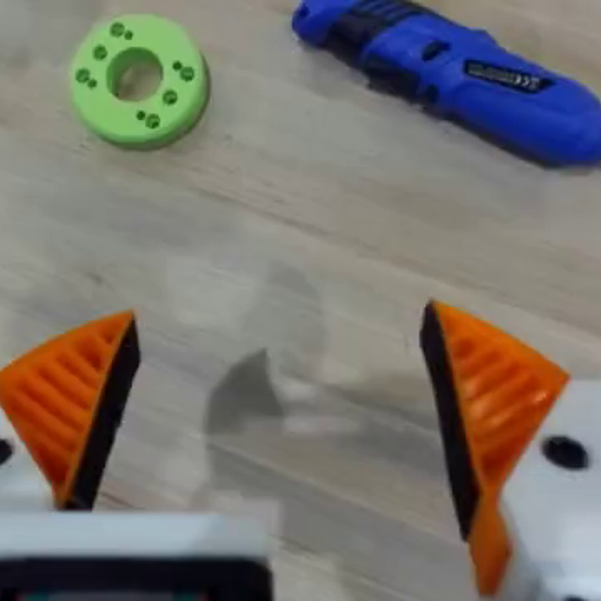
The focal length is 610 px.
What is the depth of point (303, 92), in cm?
40.9
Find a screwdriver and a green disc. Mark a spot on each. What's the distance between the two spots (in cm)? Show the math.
Screwdriver: pixel (431, 60), depth ≈ 36.6 cm
Green disc: pixel (136, 39), depth ≈ 40.3 cm
Gap across the image ≈ 18.7 cm
Depth gap = 40.3 - 36.6 = 3.7 cm
Total distance = √(gap across the image² + depth gap²) = √(18.7² + 3.7²) = 19.1 cm
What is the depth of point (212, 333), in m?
0.393
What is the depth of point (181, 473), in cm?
38.3
